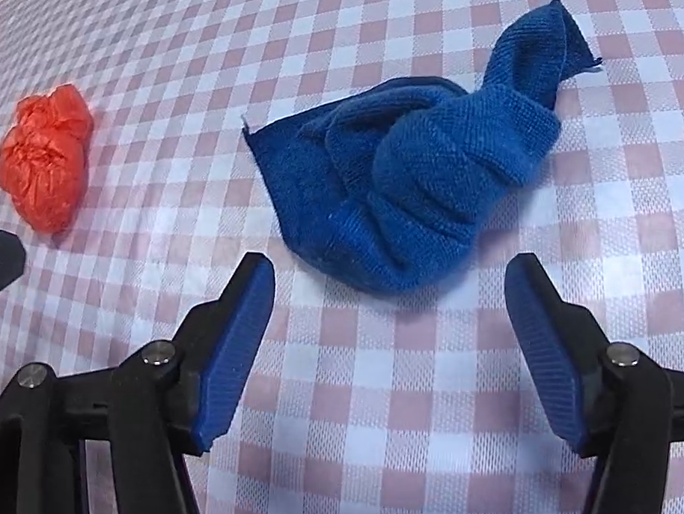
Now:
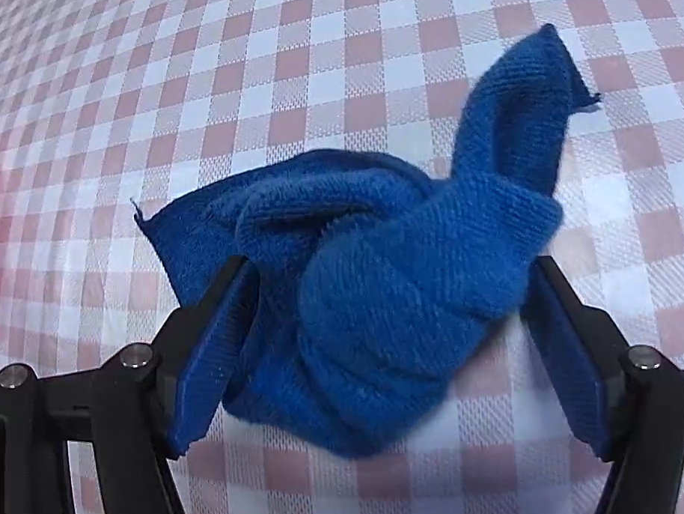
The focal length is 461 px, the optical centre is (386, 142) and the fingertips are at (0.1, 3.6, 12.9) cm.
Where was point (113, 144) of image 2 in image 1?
[219, 87]
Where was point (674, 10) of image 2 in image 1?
[672, 4]
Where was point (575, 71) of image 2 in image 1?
[581, 39]
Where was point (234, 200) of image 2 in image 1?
[324, 118]
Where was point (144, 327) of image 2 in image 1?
[238, 218]
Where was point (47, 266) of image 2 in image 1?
[149, 180]
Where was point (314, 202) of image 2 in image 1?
[388, 102]
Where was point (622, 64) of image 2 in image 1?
[624, 43]
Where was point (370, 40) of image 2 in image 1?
[433, 17]
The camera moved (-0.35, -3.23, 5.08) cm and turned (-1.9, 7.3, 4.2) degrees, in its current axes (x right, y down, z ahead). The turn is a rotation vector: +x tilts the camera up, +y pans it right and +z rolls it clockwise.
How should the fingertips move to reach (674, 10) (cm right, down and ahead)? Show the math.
Match in image 1: (672, 4)
Lens distortion: too large to triangulate
Depth ≈ 15.0 cm
Right of the camera ≈ 11.3 cm
Down from the camera ≈ -5.2 cm
From the fingertips = (right, down, depth) - fingertips = (11.3, -5.2, 15.0) - (0.1, 3.6, 12.9) = (11.2, -8.8, 2.1) cm
Between the fingers? no
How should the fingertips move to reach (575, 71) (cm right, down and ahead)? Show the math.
Match in image 1: (581, 39)
Lens distortion: too large to triangulate
Depth ≈ 13.7 cm
Right of the camera ≈ 6.0 cm
Down from the camera ≈ -2.3 cm
From the fingertips = (right, down, depth) - fingertips = (6.0, -2.3, 13.7) - (0.1, 3.6, 12.9) = (5.9, -5.9, 0.8) cm
Between the fingers? no
